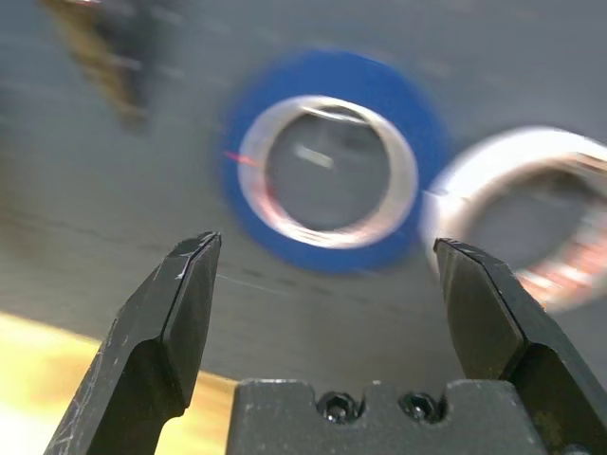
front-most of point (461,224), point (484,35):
point (484,35)
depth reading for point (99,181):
23.7 centimetres
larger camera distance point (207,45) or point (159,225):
point (159,225)
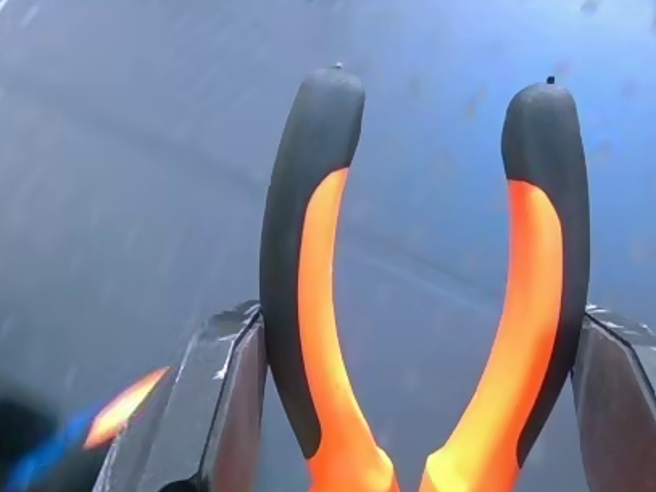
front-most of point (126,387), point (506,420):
point (506,420)
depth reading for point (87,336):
30.3 centimetres
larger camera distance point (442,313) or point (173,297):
point (173,297)
